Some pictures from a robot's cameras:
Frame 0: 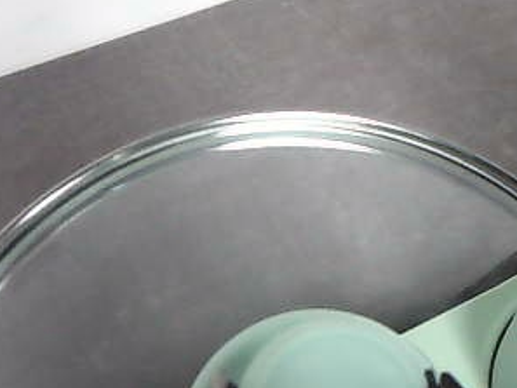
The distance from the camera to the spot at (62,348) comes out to forty-one centimetres.
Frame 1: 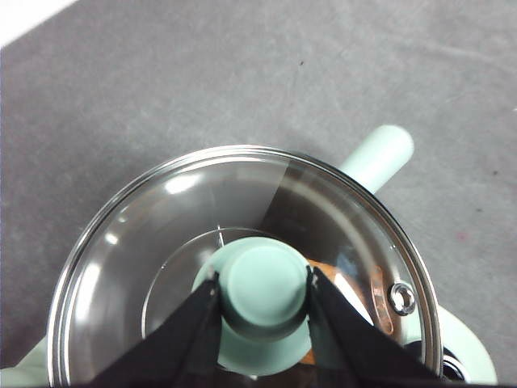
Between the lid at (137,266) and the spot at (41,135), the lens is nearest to the lid at (137,266).
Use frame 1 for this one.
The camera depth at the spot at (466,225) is thirty-five centimetres.
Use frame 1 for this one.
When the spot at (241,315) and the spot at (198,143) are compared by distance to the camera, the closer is the spot at (241,315).
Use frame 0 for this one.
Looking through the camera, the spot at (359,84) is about fifty-seven centimetres away.
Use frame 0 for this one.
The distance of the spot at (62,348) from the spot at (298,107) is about twenty-four centimetres.
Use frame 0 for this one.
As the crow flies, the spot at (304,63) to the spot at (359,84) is four centimetres.
